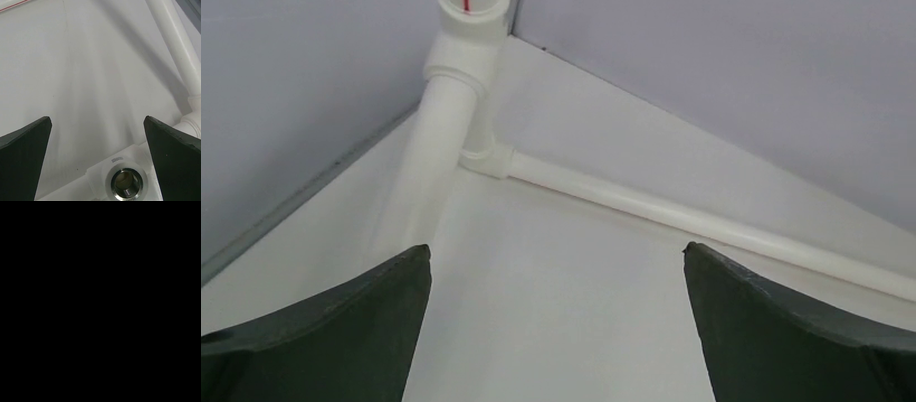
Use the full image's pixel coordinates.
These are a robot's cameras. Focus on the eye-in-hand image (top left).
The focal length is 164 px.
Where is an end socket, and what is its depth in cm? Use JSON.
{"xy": [126, 182], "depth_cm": 14.0}
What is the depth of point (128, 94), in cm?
23.8
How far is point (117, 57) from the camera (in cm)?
27.0
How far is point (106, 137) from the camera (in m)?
0.21
